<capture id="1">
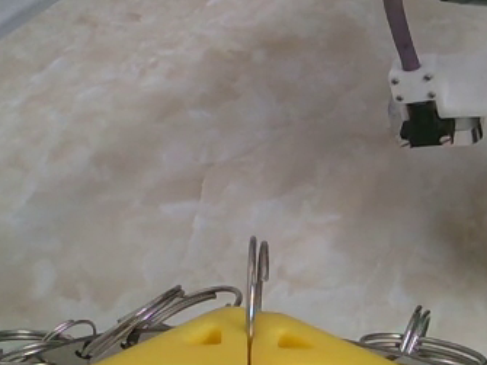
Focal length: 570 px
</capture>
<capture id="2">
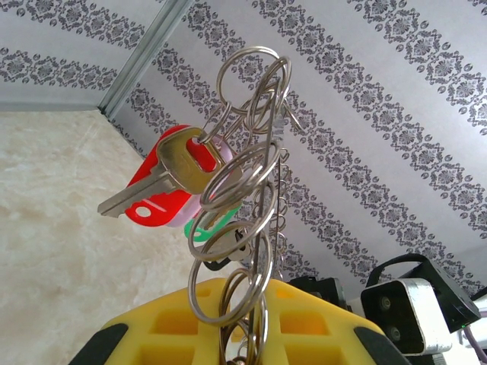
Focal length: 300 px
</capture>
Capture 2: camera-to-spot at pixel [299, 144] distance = 71.4 cm
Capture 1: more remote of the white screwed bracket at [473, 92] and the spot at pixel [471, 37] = the spot at pixel [471, 37]
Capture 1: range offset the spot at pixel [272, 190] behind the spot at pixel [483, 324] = 6.5 cm
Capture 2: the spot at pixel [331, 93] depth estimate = 66.6 cm
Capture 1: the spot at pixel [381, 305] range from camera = 32.0 cm
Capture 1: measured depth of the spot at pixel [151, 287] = 33.6 cm
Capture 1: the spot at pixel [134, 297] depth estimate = 33.3 cm
